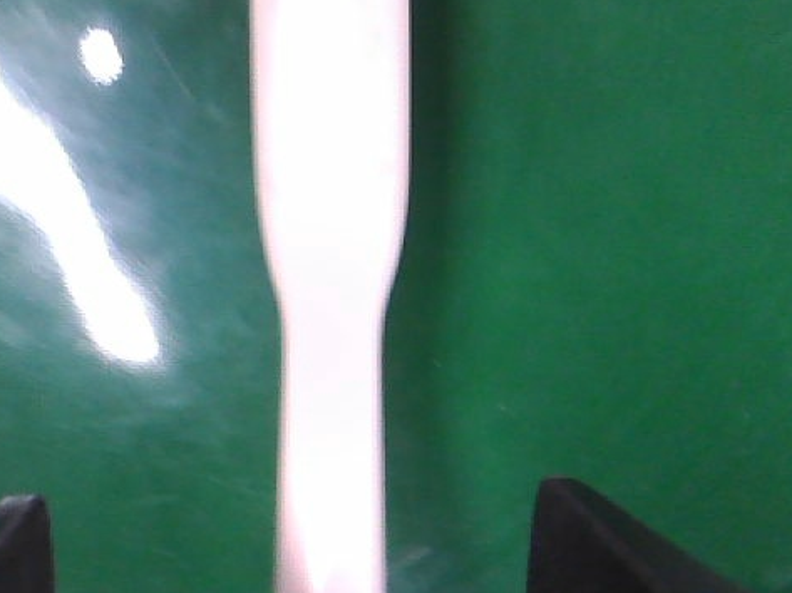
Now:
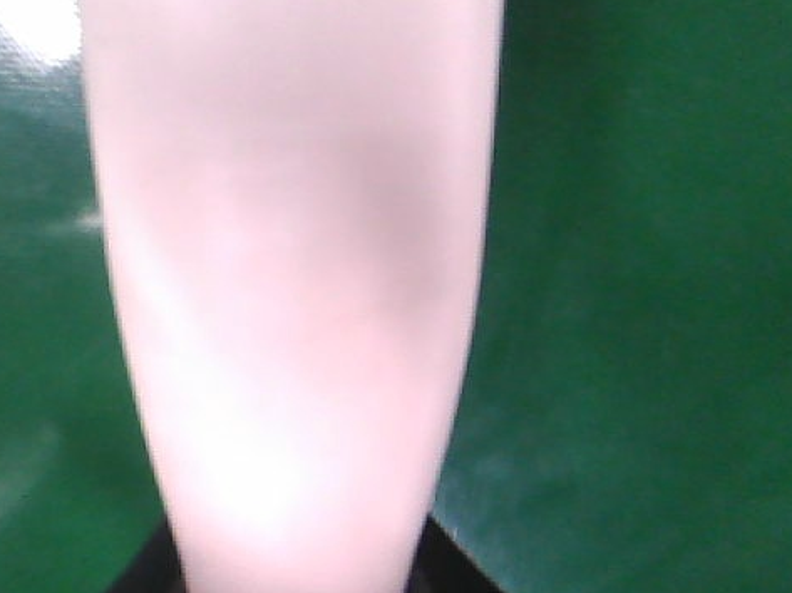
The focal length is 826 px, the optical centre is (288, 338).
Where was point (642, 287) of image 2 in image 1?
[547, 295]
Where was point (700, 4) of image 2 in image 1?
[561, 132]
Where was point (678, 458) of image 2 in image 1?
[587, 416]
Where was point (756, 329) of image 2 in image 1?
[623, 325]
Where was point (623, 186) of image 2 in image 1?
[529, 232]
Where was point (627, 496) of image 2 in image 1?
[555, 445]
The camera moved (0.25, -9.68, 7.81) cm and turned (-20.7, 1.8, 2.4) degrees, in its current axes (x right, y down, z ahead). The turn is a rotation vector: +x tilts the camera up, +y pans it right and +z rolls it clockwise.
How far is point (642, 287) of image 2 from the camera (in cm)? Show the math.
In image 1: (547, 295)
Lens distortion: small
With the camera's turn undone = (547, 295) rotated by (20.7, -1.8, -2.4) degrees = (532, -34)
Shift in y = -34 - 287 = -321 px
Pixels from centre = -34 - 338 = -372 px
Depth = (focal length * move down - pixels from centre * move ahead) / shift = (826 * (-9.68) - (-372) * 7.81) / (-321) = (-7995.68 - (-2905.32)) / (-321) = -5090.36 / (-321) = 15.9 cm
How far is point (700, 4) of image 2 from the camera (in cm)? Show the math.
In image 1: (561, 132)
Lens distortion: small
With the camera's turn undone = (561, 132) rotated by (20.7, -1.8, -2.4) degrees = (562, -243)
Shift in y = -243 - 4 = -247 px
Pixels from centre = -243 - 338 = -581 px
Depth = (focal length * move down - pixels from centre * move ahead) / shift = (826 * (-9.68) - (-581) * 7.81) / (-247) = (-7995.68 - (-4537.61)) / (-247) = -3458.07 / (-247) = 14.0 cm
